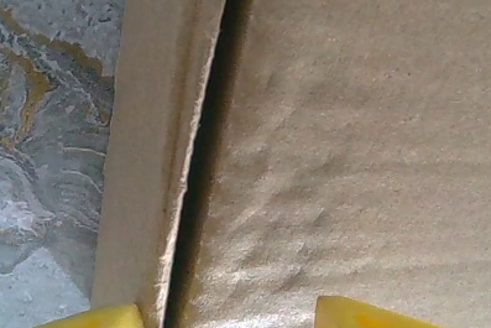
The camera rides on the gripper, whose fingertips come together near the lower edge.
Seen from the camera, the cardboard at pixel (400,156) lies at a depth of 0.143 meters.
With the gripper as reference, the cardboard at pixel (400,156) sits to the right.
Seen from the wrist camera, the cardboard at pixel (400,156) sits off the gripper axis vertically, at 0.006 meters up.
